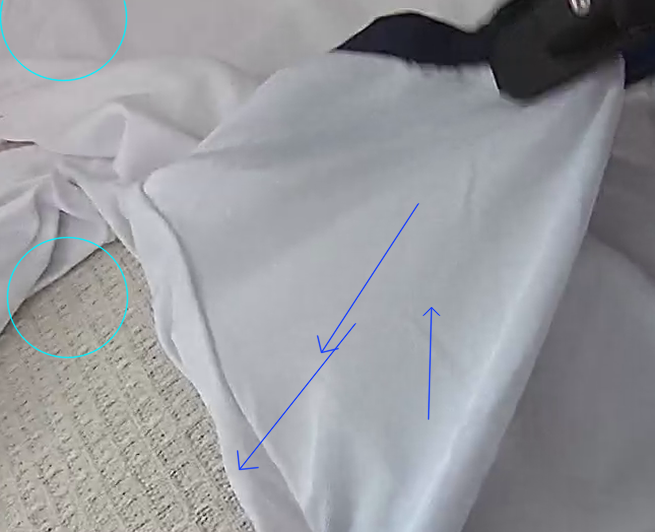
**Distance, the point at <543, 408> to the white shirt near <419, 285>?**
approximately 3.7 centimetres

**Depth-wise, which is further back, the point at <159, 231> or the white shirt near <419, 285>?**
the point at <159, 231>

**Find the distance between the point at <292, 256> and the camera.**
approximately 12.9 centimetres

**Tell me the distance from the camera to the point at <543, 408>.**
approximately 12.1 centimetres

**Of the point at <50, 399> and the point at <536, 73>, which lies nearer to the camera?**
the point at <536, 73>

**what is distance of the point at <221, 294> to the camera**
approximately 13.1 centimetres

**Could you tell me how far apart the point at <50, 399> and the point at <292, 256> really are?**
approximately 10.8 centimetres

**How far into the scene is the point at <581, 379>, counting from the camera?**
approximately 12.3 centimetres

